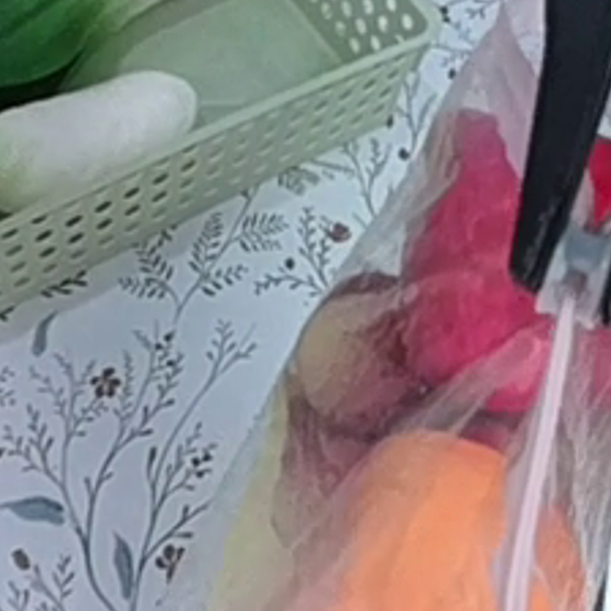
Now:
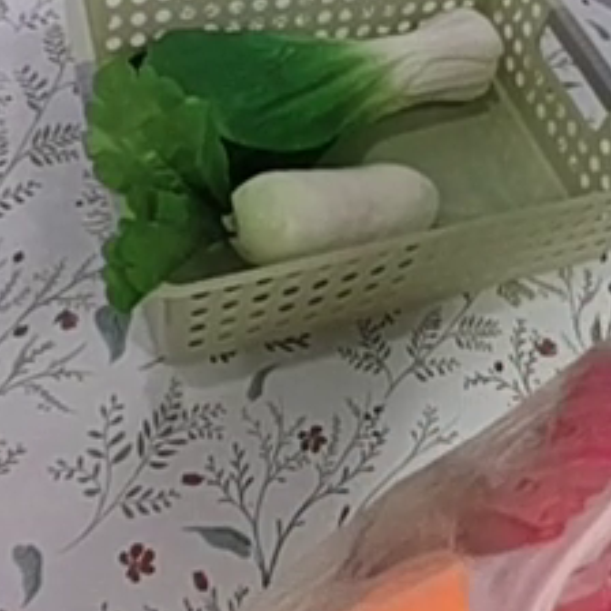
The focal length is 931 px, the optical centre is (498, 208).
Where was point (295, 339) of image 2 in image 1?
[72, 280]
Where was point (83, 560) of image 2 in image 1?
out of view
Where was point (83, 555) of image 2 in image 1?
out of view
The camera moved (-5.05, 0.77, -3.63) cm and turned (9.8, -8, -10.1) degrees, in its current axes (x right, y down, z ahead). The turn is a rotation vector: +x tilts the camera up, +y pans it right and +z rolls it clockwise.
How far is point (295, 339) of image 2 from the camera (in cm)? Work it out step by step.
Same point in image 1: (72, 280)
Lens distortion: too large to triangulate
Depth by eye ≈ 46.5 cm
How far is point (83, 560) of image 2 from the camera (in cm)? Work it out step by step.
Same point in image 1: out of view, so can't triangulate
Depth by eye ≈ 36.1 cm
